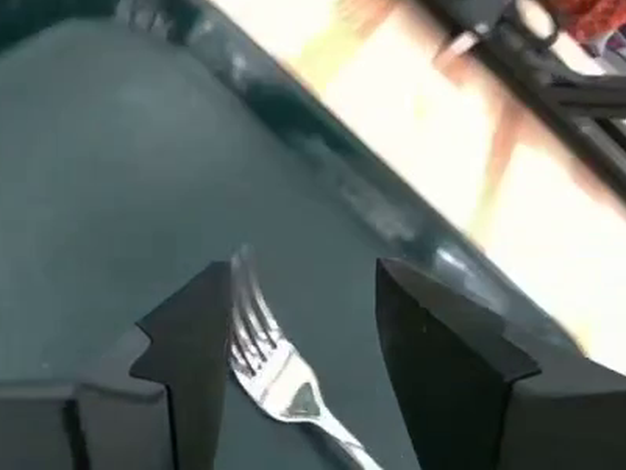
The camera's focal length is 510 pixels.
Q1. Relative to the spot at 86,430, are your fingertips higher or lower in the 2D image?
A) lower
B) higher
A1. B

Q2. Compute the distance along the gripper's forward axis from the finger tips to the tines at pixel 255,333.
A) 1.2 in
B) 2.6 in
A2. B

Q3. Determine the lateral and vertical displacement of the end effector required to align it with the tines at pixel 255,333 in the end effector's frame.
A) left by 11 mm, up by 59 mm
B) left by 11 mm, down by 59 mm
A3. B

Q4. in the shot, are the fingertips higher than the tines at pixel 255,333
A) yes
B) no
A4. A

